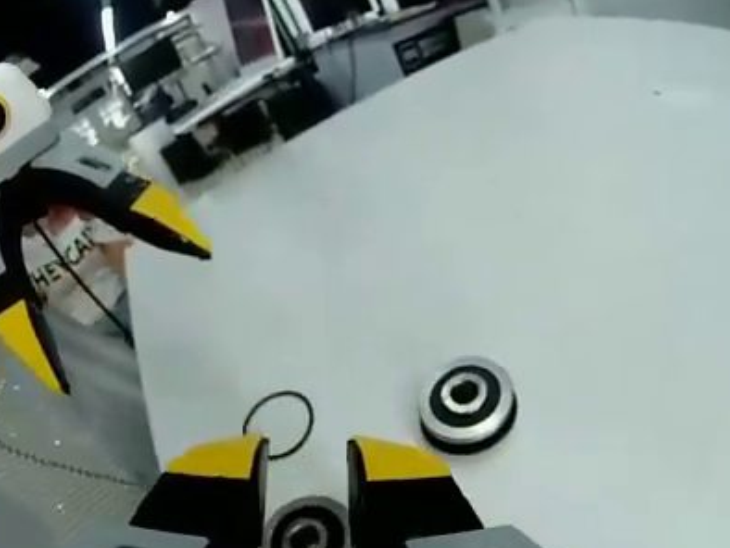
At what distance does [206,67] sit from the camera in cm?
333.1

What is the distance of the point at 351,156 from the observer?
0.461m

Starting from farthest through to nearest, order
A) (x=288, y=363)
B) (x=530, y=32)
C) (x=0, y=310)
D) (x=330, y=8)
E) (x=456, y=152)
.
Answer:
1. (x=330, y=8)
2. (x=530, y=32)
3. (x=456, y=152)
4. (x=288, y=363)
5. (x=0, y=310)

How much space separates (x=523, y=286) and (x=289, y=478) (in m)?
0.164

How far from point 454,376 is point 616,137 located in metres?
0.295

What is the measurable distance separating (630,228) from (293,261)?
0.259 m

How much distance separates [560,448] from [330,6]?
8.932 feet

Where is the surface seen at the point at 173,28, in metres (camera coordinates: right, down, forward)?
(-2.121, -2.823, 3.458)

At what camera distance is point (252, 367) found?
0.238 meters

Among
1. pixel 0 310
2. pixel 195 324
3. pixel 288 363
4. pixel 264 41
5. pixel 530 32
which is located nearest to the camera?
pixel 0 310

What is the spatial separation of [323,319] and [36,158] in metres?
0.209

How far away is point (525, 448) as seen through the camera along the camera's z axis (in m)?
0.148

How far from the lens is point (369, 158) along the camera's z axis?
436 mm

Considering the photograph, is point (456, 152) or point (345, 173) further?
point (345, 173)

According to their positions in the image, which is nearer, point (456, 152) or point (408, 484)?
point (408, 484)

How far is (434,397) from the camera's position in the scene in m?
0.163

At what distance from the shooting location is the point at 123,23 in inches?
123.20

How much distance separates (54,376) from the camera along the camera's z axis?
117 millimetres

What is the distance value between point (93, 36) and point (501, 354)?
494.3cm

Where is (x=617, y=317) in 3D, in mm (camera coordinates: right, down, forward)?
(135, 25, 177)

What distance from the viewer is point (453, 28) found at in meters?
1.863

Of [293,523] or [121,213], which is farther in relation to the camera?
[121,213]

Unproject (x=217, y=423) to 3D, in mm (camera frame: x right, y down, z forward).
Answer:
(-84, 91, 210)
